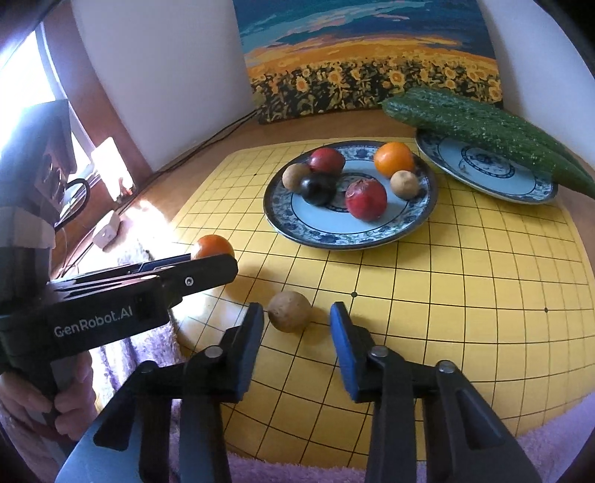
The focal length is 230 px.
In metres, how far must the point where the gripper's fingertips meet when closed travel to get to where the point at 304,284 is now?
0.026

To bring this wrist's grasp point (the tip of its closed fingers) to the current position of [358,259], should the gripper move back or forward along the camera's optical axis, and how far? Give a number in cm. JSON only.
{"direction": "forward", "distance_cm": 2.3}

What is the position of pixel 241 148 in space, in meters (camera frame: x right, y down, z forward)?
(-0.097, -0.174, 0.358)

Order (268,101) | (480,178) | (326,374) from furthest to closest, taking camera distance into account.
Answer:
1. (268,101)
2. (480,178)
3. (326,374)

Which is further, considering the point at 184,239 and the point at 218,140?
the point at 218,140

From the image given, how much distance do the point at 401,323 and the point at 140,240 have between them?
32.1 centimetres

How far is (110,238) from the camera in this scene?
1.026 ft

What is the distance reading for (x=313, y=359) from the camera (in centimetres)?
11.8

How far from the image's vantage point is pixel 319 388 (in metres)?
0.106

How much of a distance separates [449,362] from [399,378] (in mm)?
24

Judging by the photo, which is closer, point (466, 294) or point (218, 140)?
point (466, 294)

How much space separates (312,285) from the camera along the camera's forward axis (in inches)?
5.87

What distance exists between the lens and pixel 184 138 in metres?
0.462

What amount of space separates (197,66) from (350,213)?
0.511 metres

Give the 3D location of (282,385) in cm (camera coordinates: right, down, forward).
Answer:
(-0.9, 7.7, 11.2)

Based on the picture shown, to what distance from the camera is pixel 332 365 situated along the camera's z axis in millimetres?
113

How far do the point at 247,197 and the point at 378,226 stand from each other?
144 millimetres

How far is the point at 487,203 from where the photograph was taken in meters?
0.146

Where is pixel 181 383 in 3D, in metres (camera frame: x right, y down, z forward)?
(-0.040, 0.046, 0.061)

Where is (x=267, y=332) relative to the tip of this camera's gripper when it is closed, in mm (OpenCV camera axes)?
(-20, 16, 7)

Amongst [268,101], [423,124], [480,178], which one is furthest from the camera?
[268,101]

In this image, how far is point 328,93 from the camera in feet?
1.123

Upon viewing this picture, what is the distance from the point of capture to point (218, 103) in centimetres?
43.6

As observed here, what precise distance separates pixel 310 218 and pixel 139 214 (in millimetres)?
325

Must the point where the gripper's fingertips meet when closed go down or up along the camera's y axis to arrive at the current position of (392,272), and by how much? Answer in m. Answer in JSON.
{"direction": "up", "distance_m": 0.022}

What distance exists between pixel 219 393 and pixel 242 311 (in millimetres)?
93
